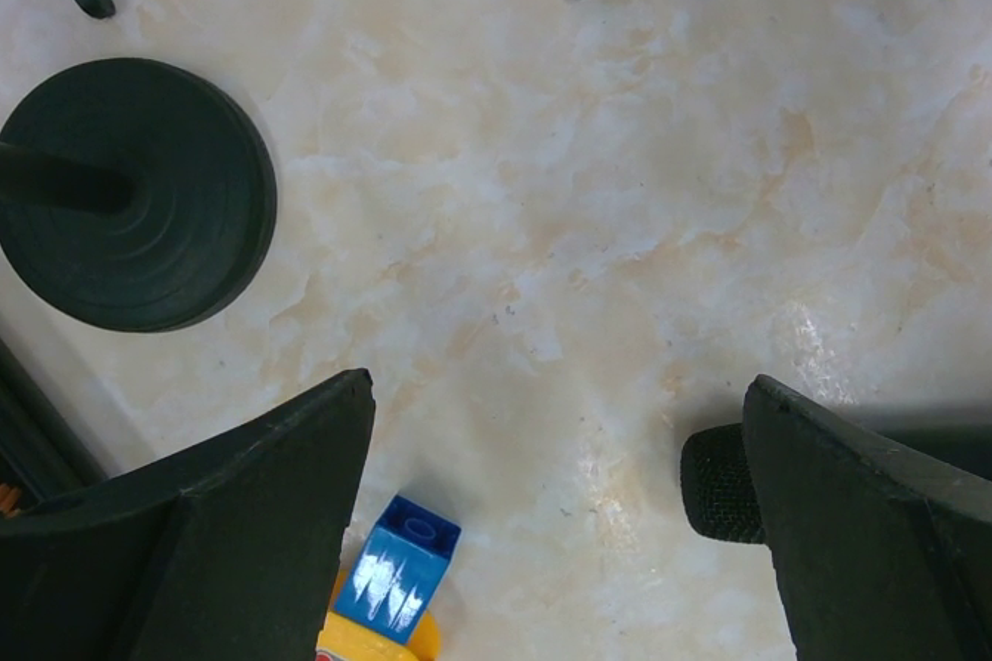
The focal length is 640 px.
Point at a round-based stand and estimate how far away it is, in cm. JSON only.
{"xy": [147, 265], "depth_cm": 24.7}
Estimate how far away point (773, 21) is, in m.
0.259
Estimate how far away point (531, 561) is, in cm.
27.1
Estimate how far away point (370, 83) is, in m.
0.261
